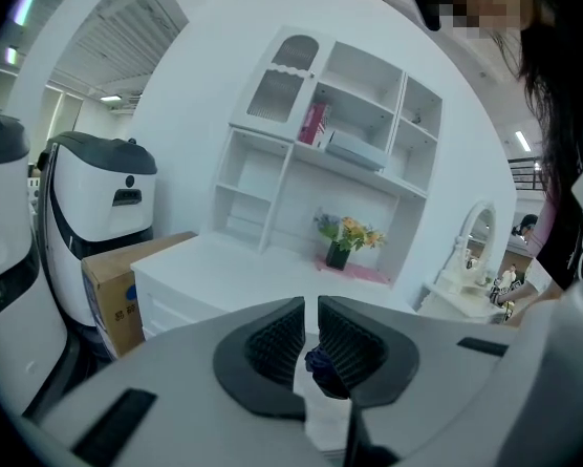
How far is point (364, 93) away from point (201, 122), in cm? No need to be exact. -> 103cm
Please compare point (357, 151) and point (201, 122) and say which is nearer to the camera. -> Point (357, 151)
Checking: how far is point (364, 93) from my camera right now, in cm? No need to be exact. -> 71cm
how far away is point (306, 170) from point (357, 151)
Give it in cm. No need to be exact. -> 35cm
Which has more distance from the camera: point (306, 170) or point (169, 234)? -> Point (169, 234)
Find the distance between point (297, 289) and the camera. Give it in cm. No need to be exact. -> 53cm
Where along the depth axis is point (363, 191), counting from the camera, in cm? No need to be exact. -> 84cm
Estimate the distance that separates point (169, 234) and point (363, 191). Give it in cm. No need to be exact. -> 128cm
